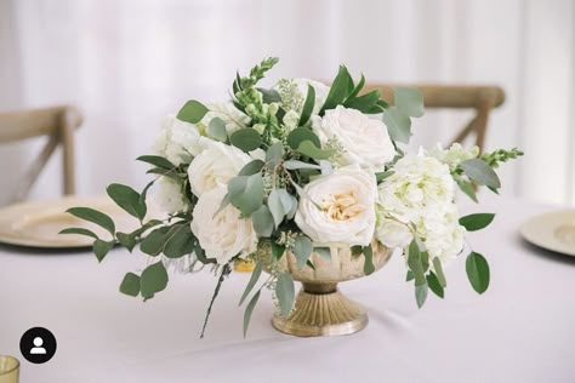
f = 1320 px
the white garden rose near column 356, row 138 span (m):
0.1
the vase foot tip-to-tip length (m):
0.1
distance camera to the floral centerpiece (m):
1.4
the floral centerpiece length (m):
0.5
